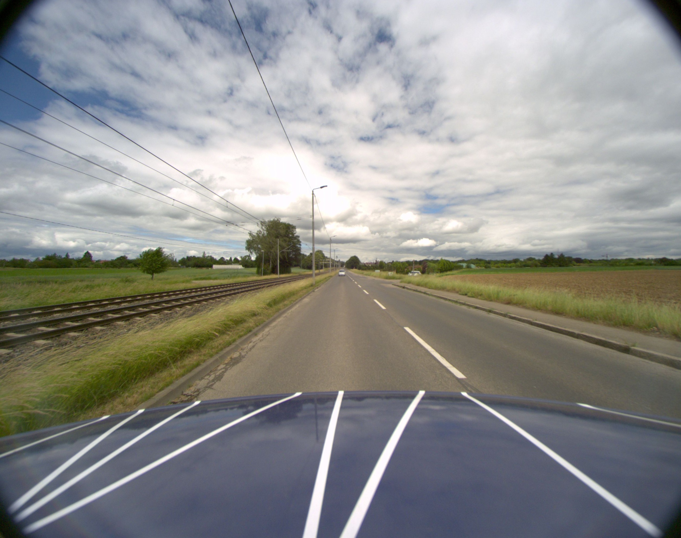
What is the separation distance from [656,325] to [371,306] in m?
7.90

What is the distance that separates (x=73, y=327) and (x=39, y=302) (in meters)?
7.80

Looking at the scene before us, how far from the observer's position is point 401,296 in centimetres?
1473

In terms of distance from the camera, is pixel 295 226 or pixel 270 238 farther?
pixel 295 226

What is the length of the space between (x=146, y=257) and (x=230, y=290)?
742 inches

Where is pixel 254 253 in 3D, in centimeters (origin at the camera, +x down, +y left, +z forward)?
(-509, 2496, 6801)

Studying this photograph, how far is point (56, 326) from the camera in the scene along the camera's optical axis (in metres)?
7.14

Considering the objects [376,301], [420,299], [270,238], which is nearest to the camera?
[376,301]

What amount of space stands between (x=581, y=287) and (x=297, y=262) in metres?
66.9

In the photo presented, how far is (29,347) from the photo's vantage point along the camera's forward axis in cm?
532

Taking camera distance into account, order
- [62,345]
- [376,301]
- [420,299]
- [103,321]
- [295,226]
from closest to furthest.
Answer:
[62,345] → [103,321] → [376,301] → [420,299] → [295,226]

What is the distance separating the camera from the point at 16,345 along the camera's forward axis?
17.0 feet

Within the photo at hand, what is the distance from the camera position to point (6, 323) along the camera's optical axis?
7.32m

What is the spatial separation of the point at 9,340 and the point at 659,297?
36321 millimetres

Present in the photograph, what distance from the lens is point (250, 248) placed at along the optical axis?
65.7 metres

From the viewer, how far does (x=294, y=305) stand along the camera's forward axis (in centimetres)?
1090

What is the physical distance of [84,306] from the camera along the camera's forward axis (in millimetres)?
10947

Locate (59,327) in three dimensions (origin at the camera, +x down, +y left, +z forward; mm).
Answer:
(1686, 8497, 7202)

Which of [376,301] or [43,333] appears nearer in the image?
[43,333]

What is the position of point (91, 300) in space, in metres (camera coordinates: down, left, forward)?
(1.60, 14.14, 13.53)

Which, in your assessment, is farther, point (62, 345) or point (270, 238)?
point (270, 238)

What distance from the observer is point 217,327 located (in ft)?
16.1

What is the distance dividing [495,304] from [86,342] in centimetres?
1423
